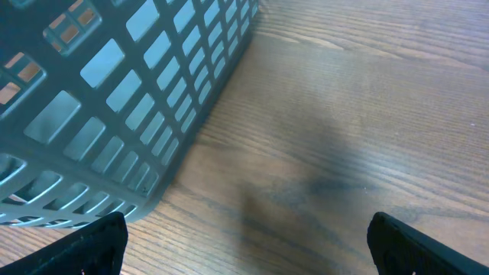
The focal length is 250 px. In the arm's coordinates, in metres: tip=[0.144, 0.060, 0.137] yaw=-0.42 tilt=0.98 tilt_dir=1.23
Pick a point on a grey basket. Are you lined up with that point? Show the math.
Grey basket: pixel (118, 65)
Spot straight below the gripper: (262, 256)
Offset right in the image ≈ -0.070 m
Offset up in the image ≈ 0.083 m
Image right, in the arm's axes = (cos(yaw), sin(yaw)) = (cos(-0.42), sin(-0.42)) = (0.913, -0.408)
Image up, in the arm's axes = (-sin(yaw), cos(yaw)) = (0.408, 0.913)
Move = offset right × image right + offset up × image up = -0.070 × (0.913, -0.408) + 0.083 × (0.408, 0.913) = (-0.030, 0.104) m
Target = tip + move = (0.144, 0.060) + (-0.030, 0.104) = (0.114, 0.164) m
Distance to move = √((-0.030)² + 0.104²) = 0.108 m
Lined up (within 0.02 m)? 0.108 ≥ 0.02, so no
